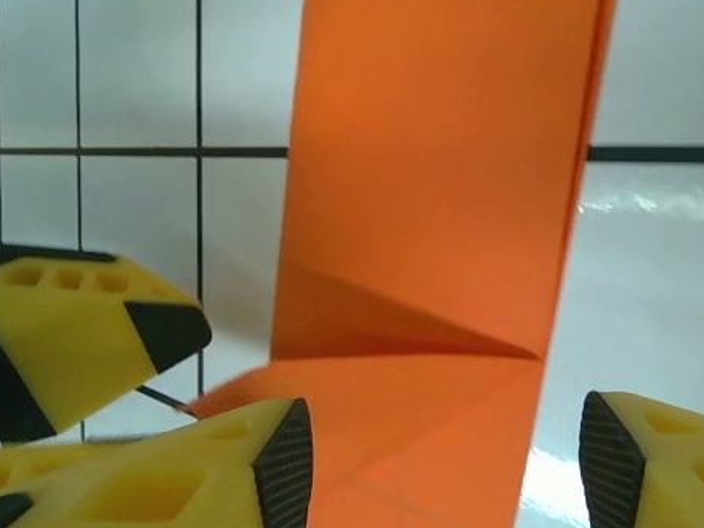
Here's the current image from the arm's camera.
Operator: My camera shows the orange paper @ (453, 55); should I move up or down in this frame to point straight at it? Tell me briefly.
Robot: It's up.
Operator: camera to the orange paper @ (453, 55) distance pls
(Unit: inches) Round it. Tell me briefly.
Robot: It's 6 inches away.
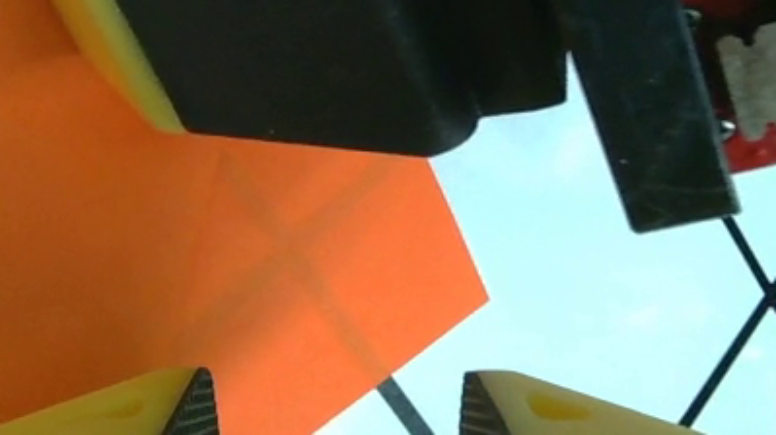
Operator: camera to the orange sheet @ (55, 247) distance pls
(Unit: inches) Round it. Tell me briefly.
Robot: It's 5 inches away.
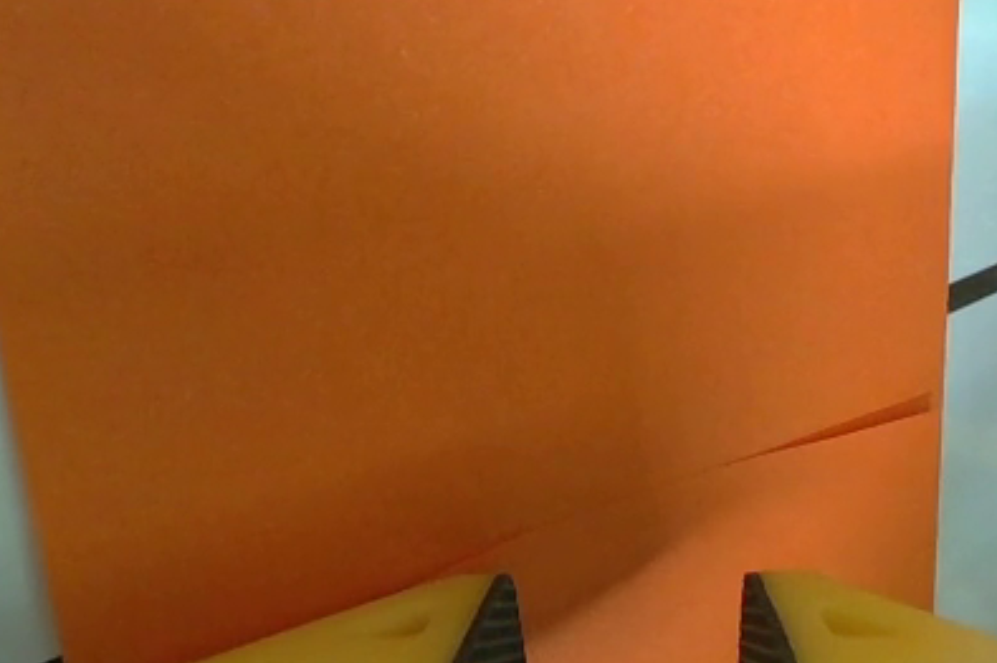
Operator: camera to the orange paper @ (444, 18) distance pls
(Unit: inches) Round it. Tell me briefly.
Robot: It's 3 inches away.
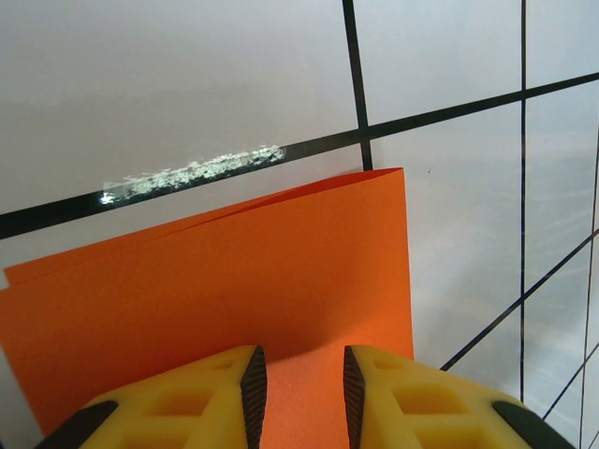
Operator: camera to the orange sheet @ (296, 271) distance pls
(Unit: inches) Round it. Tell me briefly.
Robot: It's 4 inches away.
